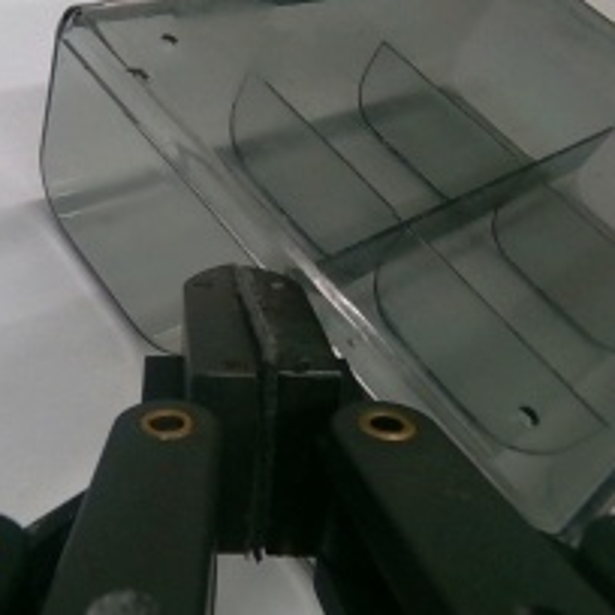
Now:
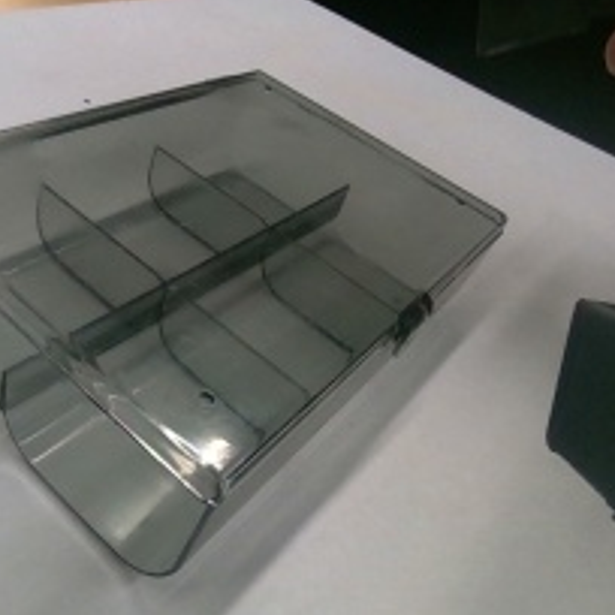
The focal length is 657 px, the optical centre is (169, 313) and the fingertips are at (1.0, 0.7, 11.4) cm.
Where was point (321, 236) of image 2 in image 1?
[560, 188]
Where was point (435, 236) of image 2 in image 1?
out of view
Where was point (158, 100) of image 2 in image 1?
out of view
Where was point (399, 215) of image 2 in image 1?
out of view
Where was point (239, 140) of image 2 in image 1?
[473, 47]
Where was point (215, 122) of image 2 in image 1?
[456, 19]
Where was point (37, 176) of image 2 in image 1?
[257, 54]
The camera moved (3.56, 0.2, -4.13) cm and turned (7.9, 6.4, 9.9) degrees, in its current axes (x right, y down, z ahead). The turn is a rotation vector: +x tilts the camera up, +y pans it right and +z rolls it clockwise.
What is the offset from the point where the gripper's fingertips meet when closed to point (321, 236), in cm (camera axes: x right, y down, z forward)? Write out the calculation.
Match in image 1: (560, 188)
Lens distortion: small
Without the rotation = (560, 188) rotated by (-7.9, -6.4, -9.9) degrees = (442, 230)
Shift in x = 442 − 321 = 121 px
Pixels from centre = 442 − 169 = 273 px
Depth = (focal length × move right − pixels from centre × move ahead) / shift = (657 × 3.56 − 273 × (-4.13)) / 121 = (2338.92 − (-1127.49)) / 121 = 3466.41 / 121 = 28.6 cm
Right of the camera = (x − centre x) × depth / focal length = (321 − 169) × 28.6 / 657 = 6.6 cm
Down from the camera = (y − centre y) × depth / focal length = (236 − 313) × 28.6 / 657 = -3.4 cm
From the fingertips = (right, down, depth) − fingertips = (6.6, -3.4, 28.6) − (1.0, 0.7, 11.4) = (5.6, -4.1, 17.2) cm
Between the fingers? no
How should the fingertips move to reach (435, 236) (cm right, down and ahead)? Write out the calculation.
Match in image 1: out of view, so can't triangulate
Depth ≈ 25.9 cm
Right of the camera = (x − centre x) × depth / focal length = (435 − 169) × 25.9 / 657 = 10.5 cm
Down from the camera = (y − centre y) × depth / focal length = (236 − 313) × 25.9 / 657 = -3.0 cm
From the fingertips = (right, down, depth) − fingertips = (10.5, -3.0, 25.9) − (1.0, 0.7, 11.4) = (9.5, -3.7, 14.5) cm
Between the fingers? no
